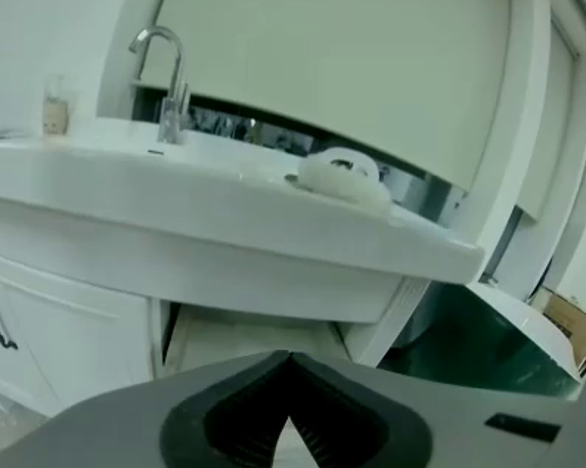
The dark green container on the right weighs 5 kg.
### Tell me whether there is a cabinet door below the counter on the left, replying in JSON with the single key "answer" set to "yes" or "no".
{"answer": "yes"}

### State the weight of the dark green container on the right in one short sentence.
The dark green container weighs 5 kg.

### distance from camera to the spot at pixel 346,160, in inches?
16.3

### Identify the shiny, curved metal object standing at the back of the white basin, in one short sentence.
It is a tap.

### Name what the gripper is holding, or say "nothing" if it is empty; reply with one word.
Nothing

